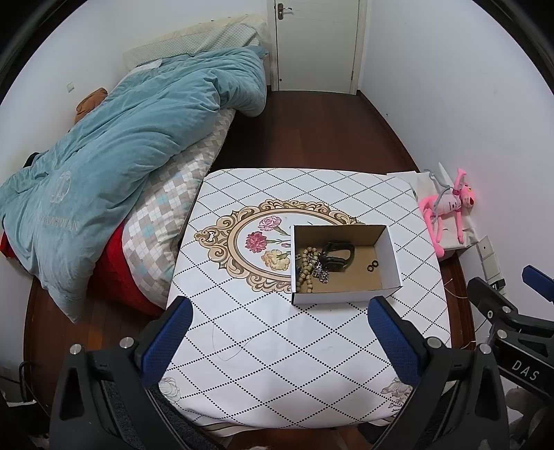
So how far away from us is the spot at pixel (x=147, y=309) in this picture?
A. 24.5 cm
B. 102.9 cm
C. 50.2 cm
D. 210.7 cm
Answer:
C.
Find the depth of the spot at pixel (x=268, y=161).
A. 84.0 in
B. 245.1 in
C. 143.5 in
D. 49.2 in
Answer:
D.
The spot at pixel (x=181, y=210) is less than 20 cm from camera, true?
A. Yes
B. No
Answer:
B.
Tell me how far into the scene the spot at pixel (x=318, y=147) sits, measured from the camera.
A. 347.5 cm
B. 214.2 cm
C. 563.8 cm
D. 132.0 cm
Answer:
D.
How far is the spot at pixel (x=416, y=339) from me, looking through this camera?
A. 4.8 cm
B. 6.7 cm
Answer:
B.
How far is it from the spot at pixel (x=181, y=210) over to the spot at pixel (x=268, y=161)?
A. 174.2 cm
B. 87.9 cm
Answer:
B.
